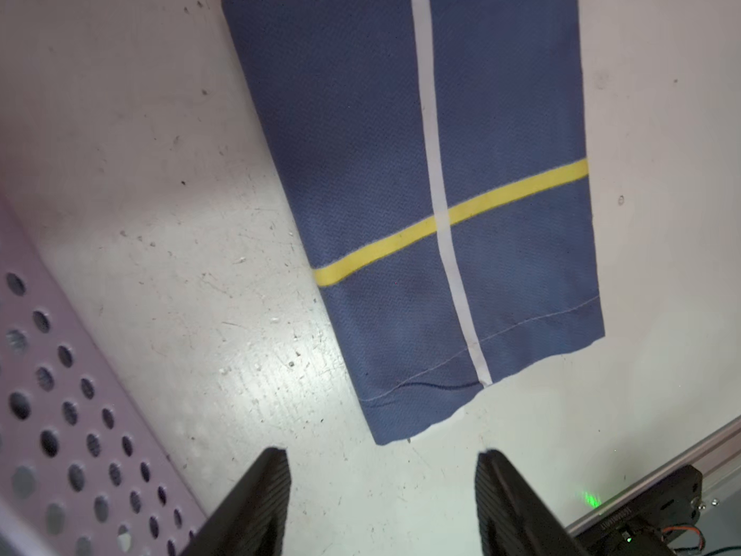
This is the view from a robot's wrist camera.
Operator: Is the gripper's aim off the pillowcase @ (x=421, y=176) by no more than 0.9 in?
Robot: No
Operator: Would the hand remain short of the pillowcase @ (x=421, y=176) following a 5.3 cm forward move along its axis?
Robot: Yes
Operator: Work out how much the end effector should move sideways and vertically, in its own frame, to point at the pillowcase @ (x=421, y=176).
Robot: 0.8 in right and 1.8 in up
